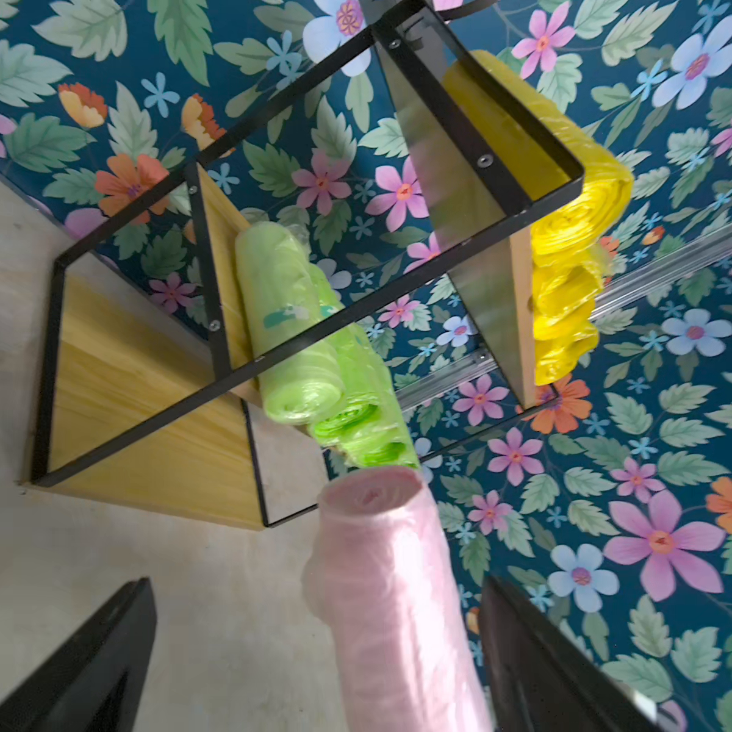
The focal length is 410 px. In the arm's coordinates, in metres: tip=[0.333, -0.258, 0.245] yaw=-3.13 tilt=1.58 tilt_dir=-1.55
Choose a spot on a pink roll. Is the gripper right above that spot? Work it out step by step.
Pink roll: pixel (379, 581)
Spot straight below the gripper: left of the image
Offset right in the image ≈ 0.055 m
Offset up in the image ≈ 0.044 m
Image right, in the arm's axes = (cos(yaw), sin(yaw)) = (cos(-3.13), sin(-3.13)) = (-1.000, -0.012)
Image up, in the arm's axes = (-sin(yaw), cos(yaw)) = (0.012, -1.000)
Move = offset right × image right + offset up × image up = 0.055 × (-1.000, -0.012) + 0.044 × (0.012, -1.000) = (-0.054, -0.045) m
New position = tip + move = (0.333, -0.258) + (-0.054, -0.045) = (0.279, -0.303) m
Distance to move = √((-0.054)² + (-0.045)²) = 0.070 m
Lined up (within 0.02 m)? 0.070 ≥ 0.02, so no
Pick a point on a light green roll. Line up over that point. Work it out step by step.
Light green roll: pixel (302, 387)
Spot straight below the gripper: left of the image
Offset right in the image ≈ 0.018 m
Offset up in the image ≈ 0.151 m
Image right, in the arm's axes = (cos(yaw), sin(yaw)) = (cos(-3.13), sin(-3.13)) = (-1.000, -0.012)
Image up, in the arm's axes = (-sin(yaw), cos(yaw)) = (0.012, -1.000)
Move = offset right × image right + offset up × image up = 0.018 × (-1.000, -0.012) + 0.151 × (0.012, -1.000) = (-0.016, -0.151) m
New position = tip + move = (0.333, -0.258) + (-0.016, -0.151) = (0.317, -0.409) m
Distance to move = √((-0.016)² + (-0.151)²) = 0.152 m
Lined up already (within 0.02 m)? 0.152 ≥ 0.02, so no
